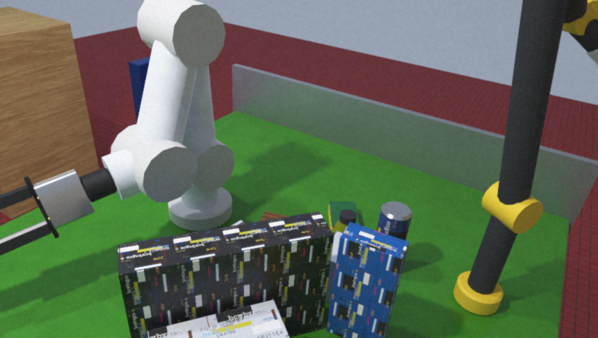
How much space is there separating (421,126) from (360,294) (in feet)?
1.911

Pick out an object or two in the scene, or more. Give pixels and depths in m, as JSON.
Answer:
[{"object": "box", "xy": [229, 273], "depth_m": 0.547}]

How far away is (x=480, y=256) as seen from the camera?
693 mm

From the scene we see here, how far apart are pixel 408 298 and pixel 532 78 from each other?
1.362ft

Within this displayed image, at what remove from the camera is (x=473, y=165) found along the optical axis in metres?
1.040

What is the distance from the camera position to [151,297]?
52.3 centimetres

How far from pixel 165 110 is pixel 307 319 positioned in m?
0.389

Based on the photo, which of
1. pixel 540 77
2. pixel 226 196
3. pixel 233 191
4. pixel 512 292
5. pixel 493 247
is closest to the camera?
pixel 540 77

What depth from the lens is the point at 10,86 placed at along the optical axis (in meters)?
1.982

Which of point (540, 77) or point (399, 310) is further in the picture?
point (399, 310)

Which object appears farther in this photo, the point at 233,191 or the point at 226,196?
the point at 233,191

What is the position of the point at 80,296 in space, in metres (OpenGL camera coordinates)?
(-0.353, -0.207, -0.699)

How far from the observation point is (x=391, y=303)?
0.588 m

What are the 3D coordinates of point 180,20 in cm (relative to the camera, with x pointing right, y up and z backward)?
(-17.6, 22.0, -63.8)

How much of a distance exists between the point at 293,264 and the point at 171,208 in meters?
0.379

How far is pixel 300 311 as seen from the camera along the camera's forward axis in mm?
635

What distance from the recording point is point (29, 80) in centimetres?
204.8

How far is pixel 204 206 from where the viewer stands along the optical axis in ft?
2.820
